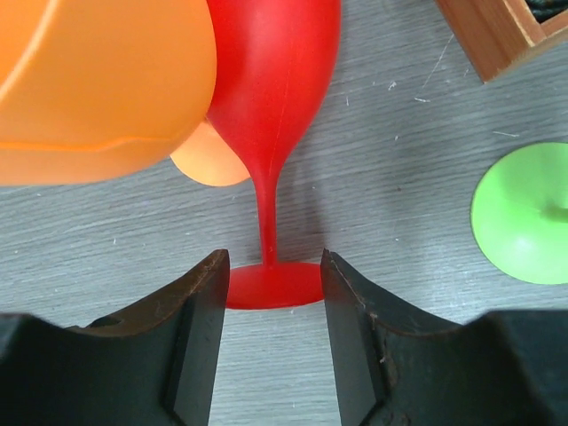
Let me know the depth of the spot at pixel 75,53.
56 millimetres.
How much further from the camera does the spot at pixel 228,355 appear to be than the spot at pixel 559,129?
41 millimetres.
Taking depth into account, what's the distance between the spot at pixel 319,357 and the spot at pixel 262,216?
99 millimetres.
